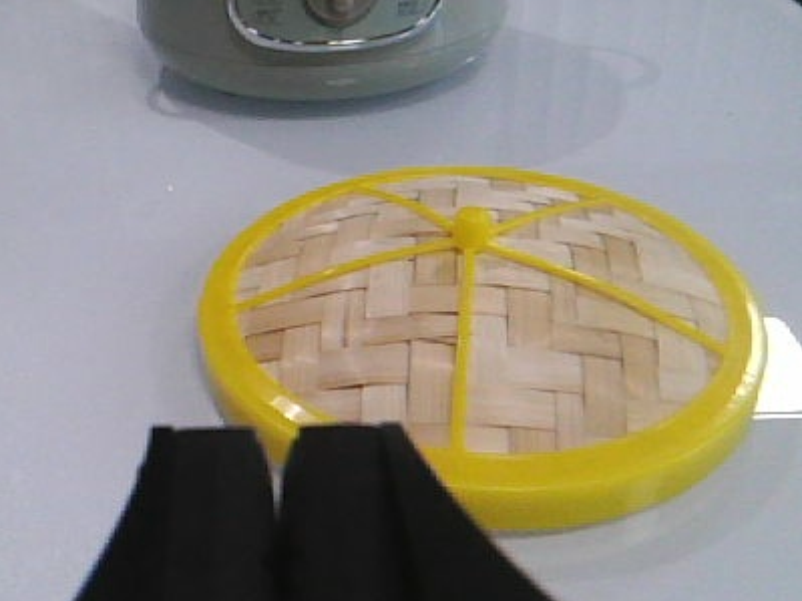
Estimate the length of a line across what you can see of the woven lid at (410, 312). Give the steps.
Real span ≈ 21.0 cm
Endpoints: (226, 252), (747, 423)
Apparent span = √((747 - 226)² + (423 - 252)²) = 548 px
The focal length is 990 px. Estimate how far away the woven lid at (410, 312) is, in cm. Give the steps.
Depth = focal length · real span / apparent span = 990 · 21.0 / 548 = 37.9 cm
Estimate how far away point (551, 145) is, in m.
0.55
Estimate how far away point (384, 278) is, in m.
0.38
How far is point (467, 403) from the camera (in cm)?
32.8
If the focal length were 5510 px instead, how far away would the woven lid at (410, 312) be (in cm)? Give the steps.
Depth = focal length · real span / apparent span = 5510 · 21.0 / 548 = 211.1 cm
